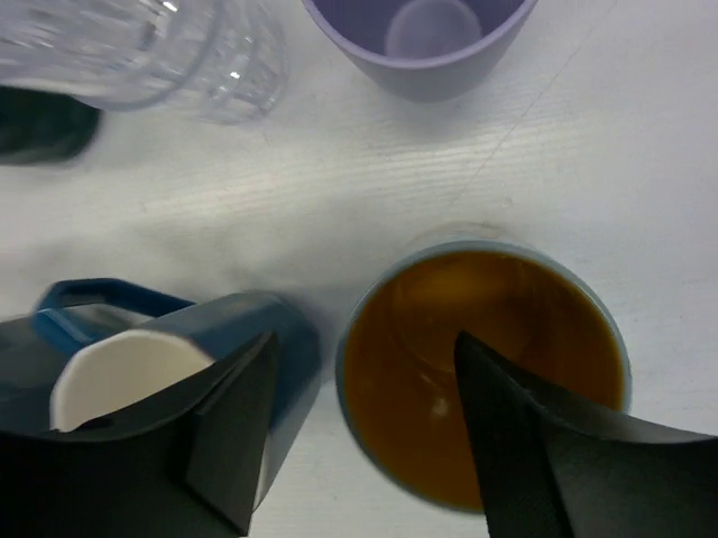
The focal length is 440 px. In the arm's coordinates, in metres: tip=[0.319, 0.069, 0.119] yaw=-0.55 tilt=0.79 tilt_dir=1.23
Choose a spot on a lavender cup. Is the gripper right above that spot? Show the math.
Lavender cup: pixel (424, 49)
Spot straight below the gripper: (363, 328)
Error right in the picture ≈ 0.012 m
Error up in the picture ≈ 0.124 m
Picture right, in the arm's axes = (cos(yaw), sin(yaw)) = (cos(-0.55), sin(-0.55)) = (0.853, -0.523)
Picture up, in the arm's axes = (-sin(yaw), cos(yaw)) = (0.523, 0.853)
Move = error right · picture right + error up · picture up = 0.012 · (0.853, -0.523) + 0.124 · (0.523, 0.853) = (0.075, 0.099) m
New position = tip + move = (0.319, 0.069) + (0.075, 0.099) = (0.394, 0.168) m
Distance to move = √(0.075² + 0.099²) = 0.124 m
Lined up (within 0.02 m)? 0.124 ≥ 0.02, so no
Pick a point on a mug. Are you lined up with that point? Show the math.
Mug: pixel (397, 391)
Spot straight below the gripper: (363, 328)
Error right in the picture ≈ 0.006 m
Error up in the picture ≈ -0.038 m
Picture right, in the arm's axes = (cos(yaw), sin(yaw)) = (cos(-0.55), sin(-0.55)) = (0.853, -0.523)
Picture up, in the arm's axes = (-sin(yaw), cos(yaw)) = (0.523, 0.853)
Move = error right · picture right + error up · picture up = 0.006 · (0.853, -0.523) + (-0.038) · (0.523, 0.853) = (-0.015, -0.036) m
New position = tip + move = (0.319, 0.069) + (-0.015, -0.036) = (0.304, 0.033) m
Distance to move = √((-0.015)² + (-0.036)²) = 0.039 m
Lined up (within 0.02 m)? 0.039 ≥ 0.02, so no
